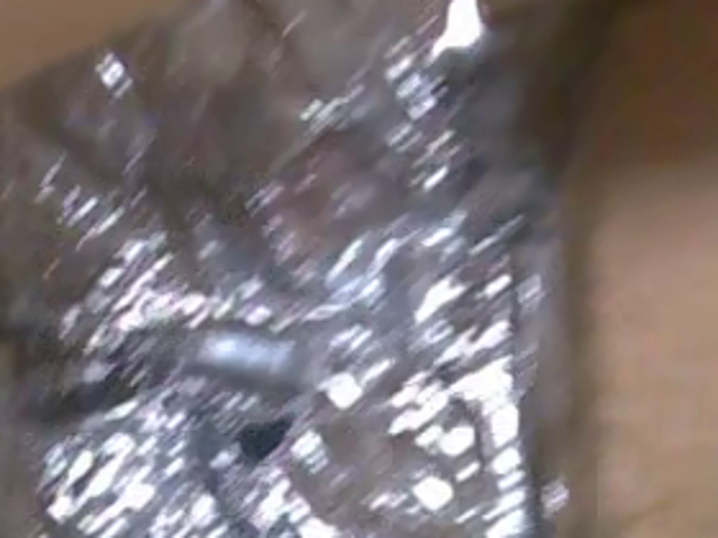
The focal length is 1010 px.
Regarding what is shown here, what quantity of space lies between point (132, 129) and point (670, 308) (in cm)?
11.2

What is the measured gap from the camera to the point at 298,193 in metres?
0.200

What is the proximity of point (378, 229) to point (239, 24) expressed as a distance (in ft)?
0.155

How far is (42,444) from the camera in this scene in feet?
0.760

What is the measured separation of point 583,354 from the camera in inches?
8.01

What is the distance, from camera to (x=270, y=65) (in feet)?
0.627

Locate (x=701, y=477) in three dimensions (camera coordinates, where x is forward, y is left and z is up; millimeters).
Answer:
(193, -60, -37)

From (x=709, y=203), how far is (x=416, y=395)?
0.063 m

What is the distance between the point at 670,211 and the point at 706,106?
0.020 m

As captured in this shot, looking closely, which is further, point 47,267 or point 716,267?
point 47,267

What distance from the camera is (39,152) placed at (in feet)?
0.746

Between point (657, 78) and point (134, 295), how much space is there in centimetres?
11.5

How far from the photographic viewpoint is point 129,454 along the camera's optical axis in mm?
221

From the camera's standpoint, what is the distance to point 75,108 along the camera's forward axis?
0.713ft

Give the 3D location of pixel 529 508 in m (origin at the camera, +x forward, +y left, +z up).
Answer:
(0.184, -0.029, -0.041)

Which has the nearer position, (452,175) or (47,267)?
(452,175)

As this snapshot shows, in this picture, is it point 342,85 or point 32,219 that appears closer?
point 342,85

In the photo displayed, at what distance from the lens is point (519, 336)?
0.615ft

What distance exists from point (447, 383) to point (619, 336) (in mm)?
34

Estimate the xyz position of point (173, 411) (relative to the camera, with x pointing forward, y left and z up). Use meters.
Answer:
(0.215, 0.040, -0.031)

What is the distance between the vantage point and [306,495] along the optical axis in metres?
0.202
